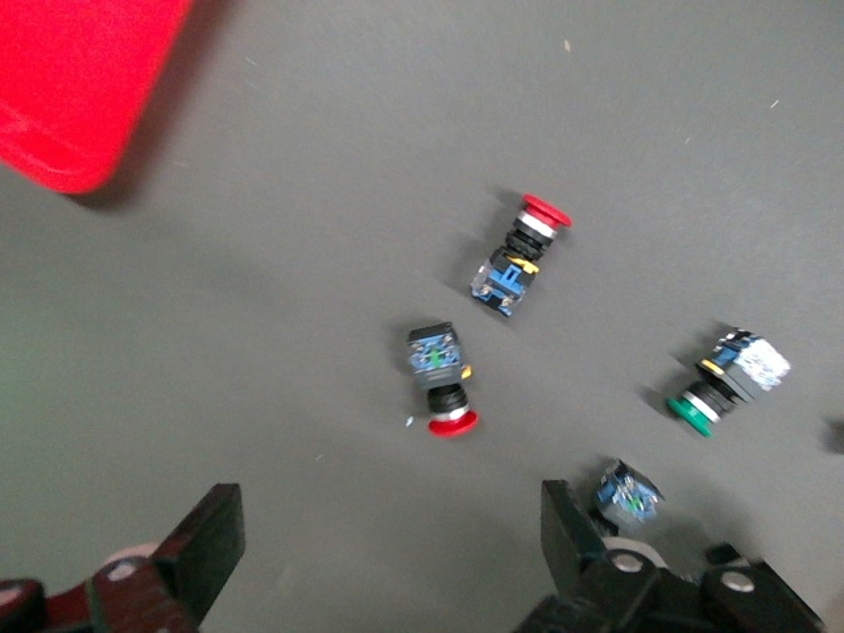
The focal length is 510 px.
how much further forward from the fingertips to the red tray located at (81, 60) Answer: About 8 inches
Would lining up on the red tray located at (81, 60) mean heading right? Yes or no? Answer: No
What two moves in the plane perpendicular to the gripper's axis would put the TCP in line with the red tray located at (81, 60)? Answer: Left 9 inches and up 9 inches
